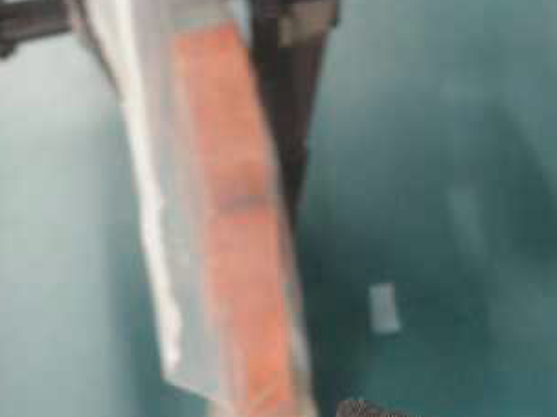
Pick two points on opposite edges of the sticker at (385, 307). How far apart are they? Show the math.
Actual size ≈ 1.9 cm
Edges: (385, 283), (385, 335)
Size in the image = 335 − 283 = 52 px
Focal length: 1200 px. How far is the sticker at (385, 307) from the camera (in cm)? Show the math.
Depth = focal length × actual size ÷ size in the image = 1200 × 1.9 ÷ 52 = 43.8 cm
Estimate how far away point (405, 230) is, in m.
0.434
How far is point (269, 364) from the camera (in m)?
0.321
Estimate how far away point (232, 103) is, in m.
0.338
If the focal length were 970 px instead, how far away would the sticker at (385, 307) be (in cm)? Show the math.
Depth = focal length × actual size ÷ size in the image = 970 × 1.9 ÷ 52 = 35.4 cm
